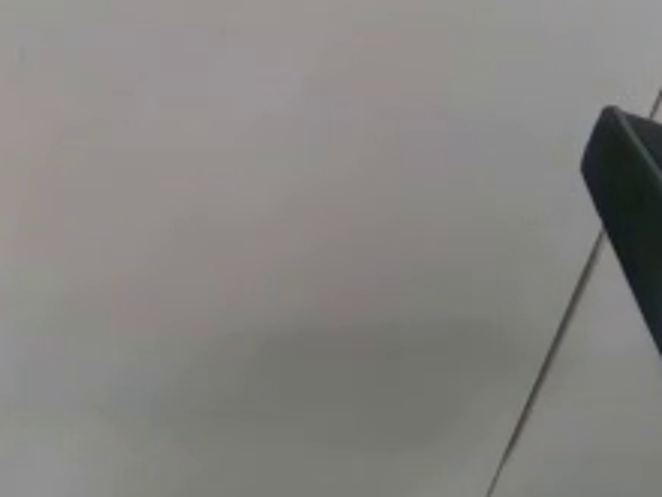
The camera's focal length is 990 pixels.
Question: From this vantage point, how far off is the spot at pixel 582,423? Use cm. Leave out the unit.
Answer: 73.5

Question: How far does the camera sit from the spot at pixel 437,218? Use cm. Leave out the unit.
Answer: 54.9

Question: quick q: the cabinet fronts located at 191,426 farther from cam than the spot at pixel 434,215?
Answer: Yep.

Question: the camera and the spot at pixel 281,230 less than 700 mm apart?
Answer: Yep.

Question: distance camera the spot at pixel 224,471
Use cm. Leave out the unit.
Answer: 74.1

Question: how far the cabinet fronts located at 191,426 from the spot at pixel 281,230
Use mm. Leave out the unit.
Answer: 210

